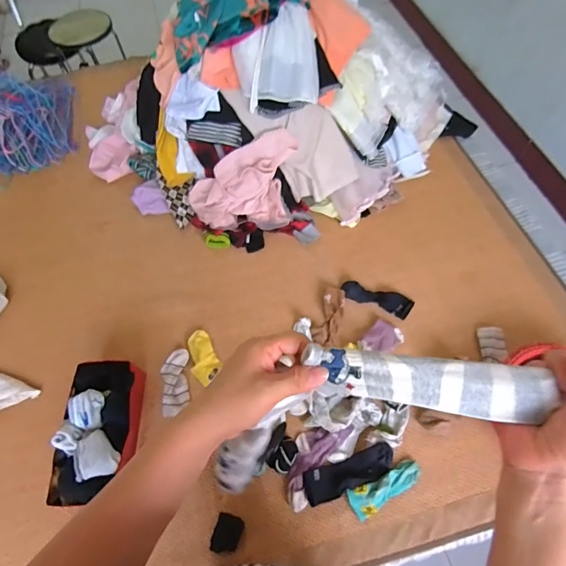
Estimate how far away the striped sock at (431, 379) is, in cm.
33.8
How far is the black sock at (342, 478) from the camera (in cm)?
81.7
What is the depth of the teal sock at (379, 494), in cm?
79.4
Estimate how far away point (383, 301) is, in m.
1.014
